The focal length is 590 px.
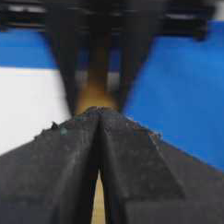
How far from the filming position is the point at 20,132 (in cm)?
59.5

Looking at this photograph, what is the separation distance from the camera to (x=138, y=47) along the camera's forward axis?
1.112 ft

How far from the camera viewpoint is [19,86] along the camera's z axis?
665mm

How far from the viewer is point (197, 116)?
645 millimetres

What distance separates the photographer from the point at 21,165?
0.280 ft

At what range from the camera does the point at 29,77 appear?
0.681m

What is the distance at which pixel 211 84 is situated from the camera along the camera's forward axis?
0.703m

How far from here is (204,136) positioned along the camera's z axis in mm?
617

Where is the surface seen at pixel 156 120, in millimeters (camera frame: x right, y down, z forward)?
(48, 9, 635)

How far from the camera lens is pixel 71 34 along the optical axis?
0.334 meters
